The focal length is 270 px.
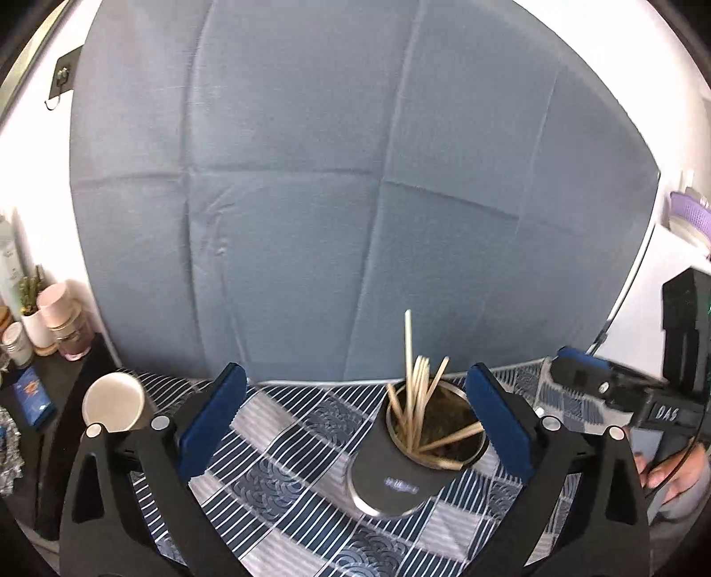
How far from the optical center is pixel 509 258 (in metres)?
0.343

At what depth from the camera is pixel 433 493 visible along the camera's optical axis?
212 mm

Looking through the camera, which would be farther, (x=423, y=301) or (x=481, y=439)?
(x=423, y=301)

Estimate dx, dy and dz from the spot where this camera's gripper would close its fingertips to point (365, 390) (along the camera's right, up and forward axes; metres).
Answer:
(0.016, -0.128, 0.290)

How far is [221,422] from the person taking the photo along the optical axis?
83 millimetres

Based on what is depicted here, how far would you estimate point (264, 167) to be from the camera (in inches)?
9.05

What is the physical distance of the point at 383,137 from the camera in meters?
0.235

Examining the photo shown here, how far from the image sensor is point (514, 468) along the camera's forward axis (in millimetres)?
63

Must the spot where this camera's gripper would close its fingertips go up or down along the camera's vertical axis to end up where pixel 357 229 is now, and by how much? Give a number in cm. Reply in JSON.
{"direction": "up", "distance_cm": 9.8}

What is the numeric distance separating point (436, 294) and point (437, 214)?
11.2 centimetres

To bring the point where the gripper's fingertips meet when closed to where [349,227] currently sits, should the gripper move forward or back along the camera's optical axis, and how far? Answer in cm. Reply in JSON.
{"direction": "forward", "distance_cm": 14.9}

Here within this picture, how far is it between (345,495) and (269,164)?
14.92 inches

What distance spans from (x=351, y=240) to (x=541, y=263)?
1.014ft

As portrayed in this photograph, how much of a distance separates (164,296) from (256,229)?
153 millimetres

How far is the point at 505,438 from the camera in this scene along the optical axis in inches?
2.89

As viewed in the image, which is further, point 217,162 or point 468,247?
point 468,247

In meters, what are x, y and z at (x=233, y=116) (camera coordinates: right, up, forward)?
(-0.111, 0.160, 0.196)

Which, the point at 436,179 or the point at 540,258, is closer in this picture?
the point at 436,179

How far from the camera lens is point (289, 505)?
0.788 feet

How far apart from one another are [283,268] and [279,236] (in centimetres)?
3.8

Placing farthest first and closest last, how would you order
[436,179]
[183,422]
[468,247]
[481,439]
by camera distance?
[468,247] > [436,179] > [481,439] > [183,422]

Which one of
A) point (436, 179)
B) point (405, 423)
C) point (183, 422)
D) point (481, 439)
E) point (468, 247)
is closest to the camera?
point (183, 422)

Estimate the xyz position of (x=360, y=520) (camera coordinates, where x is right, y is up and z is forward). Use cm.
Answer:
(0.6, -27.4, 23.9)

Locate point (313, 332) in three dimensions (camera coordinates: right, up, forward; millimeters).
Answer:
(-54, -55, 348)

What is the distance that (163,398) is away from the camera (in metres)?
0.309

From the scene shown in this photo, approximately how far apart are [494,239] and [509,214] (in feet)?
0.132

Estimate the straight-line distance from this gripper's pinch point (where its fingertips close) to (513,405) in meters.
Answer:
0.077
